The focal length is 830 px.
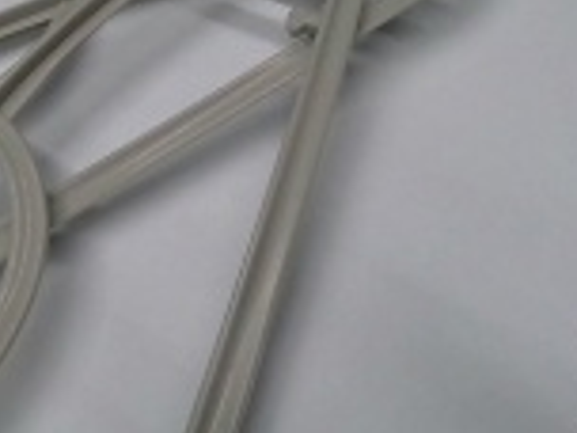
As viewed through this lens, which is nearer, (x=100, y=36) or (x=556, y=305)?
(x=556, y=305)

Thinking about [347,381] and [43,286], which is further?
[43,286]

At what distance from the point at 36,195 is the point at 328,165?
0.082m

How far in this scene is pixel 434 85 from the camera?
25.7 cm

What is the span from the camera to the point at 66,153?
0.814 feet

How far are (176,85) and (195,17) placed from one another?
0.036 metres

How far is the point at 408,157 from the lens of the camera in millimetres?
239

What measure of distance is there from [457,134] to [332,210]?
0.045 metres

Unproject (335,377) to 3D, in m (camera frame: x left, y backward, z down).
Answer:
(-0.010, -0.194, 0.038)

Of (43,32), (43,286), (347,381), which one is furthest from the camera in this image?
(43,32)

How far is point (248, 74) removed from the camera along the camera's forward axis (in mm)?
249

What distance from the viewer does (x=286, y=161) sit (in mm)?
231

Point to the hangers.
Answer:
[146, 93]

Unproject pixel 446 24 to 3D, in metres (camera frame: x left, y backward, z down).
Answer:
(-0.050, -0.276, -0.062)

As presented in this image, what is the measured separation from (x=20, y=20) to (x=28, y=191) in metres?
0.095

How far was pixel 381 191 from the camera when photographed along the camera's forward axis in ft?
0.757

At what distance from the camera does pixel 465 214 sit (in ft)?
0.735

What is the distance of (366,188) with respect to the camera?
0.232 metres
